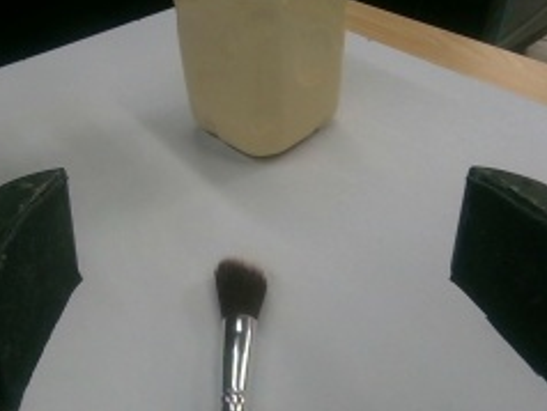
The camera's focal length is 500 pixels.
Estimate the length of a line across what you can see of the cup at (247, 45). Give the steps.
True size ≈ 10.0 cm
Edge pixels: (180, 45), (343, 45)
Size in pixels = 343 - 180 = 163 px
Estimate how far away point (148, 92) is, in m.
0.407
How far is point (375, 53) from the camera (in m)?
0.426
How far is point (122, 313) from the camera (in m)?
0.245
